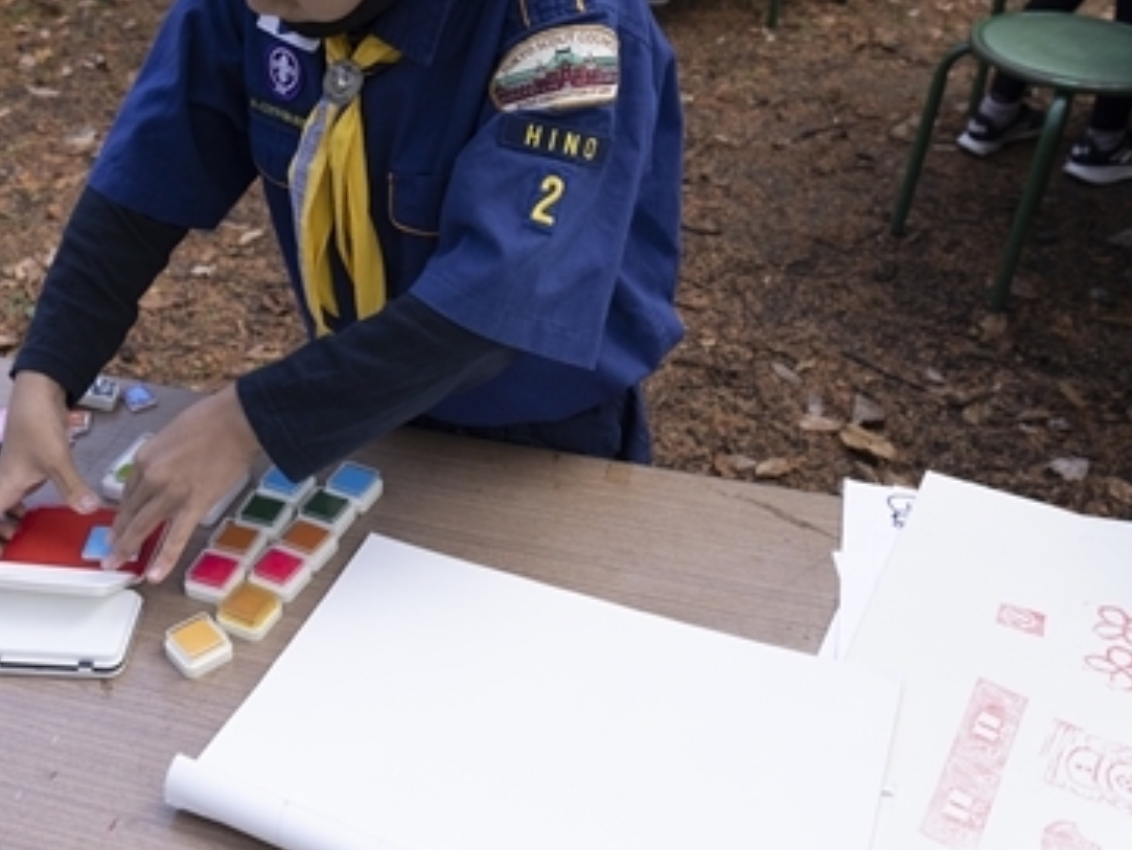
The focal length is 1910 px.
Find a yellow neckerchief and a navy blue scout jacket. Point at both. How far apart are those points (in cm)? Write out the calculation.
Yellow neckerchief: pixel (340, 120), depth ≈ 116.9 cm
Navy blue scout jacket: pixel (459, 148), depth ≈ 115.2 cm
Difference across the image ≈ 7.4 cm
Depth difference = 116.9 - 115.2 = 1.7 cm
Distance = sqrt(difference across the image^2 + depth difference^2) = sqrt(7.4^2 + 1.7^2) = 7.6 cm
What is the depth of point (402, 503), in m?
1.236
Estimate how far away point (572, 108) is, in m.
1.092
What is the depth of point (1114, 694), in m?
1.054
